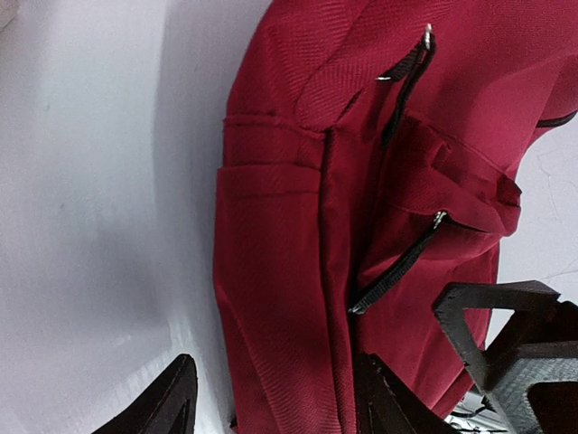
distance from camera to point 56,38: 62 mm.
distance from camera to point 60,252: 74 mm.
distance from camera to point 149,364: 96 mm.
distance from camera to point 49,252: 71 mm.
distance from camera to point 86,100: 73 mm.
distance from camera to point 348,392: 98 mm.
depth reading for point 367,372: 89 mm.
